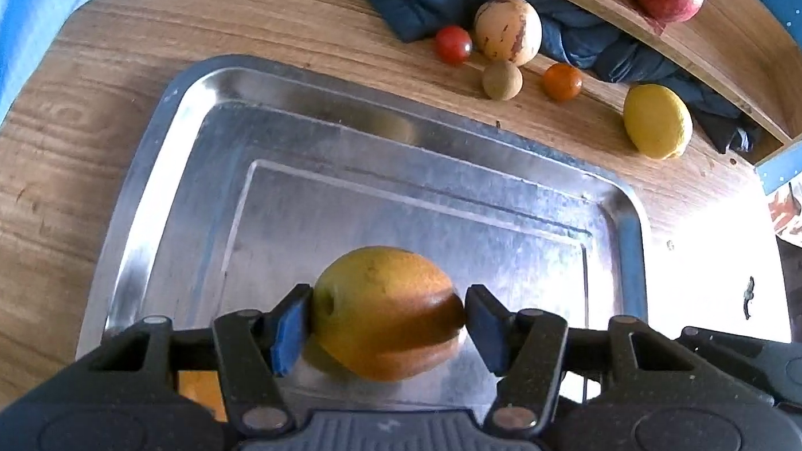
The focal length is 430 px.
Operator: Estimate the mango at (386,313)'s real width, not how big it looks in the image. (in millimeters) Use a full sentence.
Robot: The physical width of the mango at (386,313) comes out to 51 millimeters.
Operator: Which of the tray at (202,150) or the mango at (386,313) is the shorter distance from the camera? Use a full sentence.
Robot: From the camera's viewpoint, the closer of the tray at (202,150) and the mango at (386,313) is the mango.
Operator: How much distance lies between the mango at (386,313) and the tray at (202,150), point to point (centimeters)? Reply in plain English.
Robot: Straight-line distance, the mango at (386,313) to the tray at (202,150): 12.9 centimeters.
